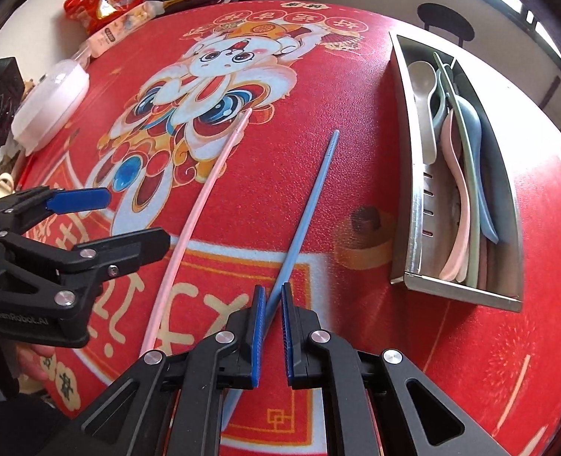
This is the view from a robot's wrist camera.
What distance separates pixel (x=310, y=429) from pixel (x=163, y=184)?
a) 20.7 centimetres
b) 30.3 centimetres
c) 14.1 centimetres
a
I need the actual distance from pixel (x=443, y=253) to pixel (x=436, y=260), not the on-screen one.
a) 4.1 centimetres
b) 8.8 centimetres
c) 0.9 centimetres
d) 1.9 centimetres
c
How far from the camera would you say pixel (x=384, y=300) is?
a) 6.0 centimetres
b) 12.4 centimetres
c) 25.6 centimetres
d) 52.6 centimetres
b
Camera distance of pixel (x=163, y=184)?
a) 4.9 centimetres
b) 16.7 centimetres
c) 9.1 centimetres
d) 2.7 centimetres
b
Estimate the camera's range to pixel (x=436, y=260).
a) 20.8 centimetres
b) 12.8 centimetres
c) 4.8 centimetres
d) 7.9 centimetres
b
